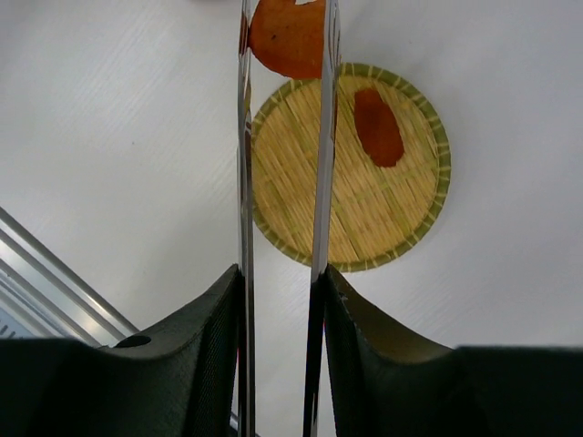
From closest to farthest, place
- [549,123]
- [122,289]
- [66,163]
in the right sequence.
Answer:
[549,123], [66,163], [122,289]

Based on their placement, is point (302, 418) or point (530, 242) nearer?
point (530, 242)

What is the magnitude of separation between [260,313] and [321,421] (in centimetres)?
14.6

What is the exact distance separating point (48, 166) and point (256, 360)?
0.961 ft

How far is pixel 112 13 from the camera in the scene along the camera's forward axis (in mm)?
315

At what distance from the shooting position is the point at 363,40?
0.30 metres

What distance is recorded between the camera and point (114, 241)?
0.37 m

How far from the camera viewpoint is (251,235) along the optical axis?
348mm

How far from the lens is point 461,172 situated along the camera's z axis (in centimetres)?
31.4

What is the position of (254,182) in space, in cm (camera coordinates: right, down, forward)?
(-3.3, -3.5, 32.0)

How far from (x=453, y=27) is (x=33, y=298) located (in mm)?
499

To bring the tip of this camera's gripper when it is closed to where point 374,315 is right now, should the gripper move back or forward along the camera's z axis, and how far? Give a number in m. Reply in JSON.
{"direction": "back", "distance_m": 0.057}

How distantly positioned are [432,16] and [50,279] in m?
0.46

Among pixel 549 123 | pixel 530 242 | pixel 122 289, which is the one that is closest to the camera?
pixel 549 123

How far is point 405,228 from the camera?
31.7 centimetres

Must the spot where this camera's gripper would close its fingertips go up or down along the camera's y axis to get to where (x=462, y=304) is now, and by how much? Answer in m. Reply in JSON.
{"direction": "down", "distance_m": 0.060}

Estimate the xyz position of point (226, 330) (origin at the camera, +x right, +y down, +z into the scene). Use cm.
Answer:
(-1.8, 3.0, 9.8)

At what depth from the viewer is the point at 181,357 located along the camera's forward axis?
6.0cm

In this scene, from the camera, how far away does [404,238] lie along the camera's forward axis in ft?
1.04

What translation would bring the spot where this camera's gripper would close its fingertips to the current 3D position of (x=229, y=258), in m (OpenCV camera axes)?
(-0.059, 0.016, 0.209)

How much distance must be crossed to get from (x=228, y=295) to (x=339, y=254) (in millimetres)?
232

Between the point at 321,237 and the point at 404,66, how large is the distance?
6.42 inches

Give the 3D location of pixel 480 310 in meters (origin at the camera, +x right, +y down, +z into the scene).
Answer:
(0.183, 0.086, 0.343)

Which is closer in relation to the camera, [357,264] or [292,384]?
[357,264]

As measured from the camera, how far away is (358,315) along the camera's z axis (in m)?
0.09

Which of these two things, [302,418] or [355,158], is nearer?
[355,158]

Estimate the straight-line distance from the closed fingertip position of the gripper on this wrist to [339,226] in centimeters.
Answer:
18.5
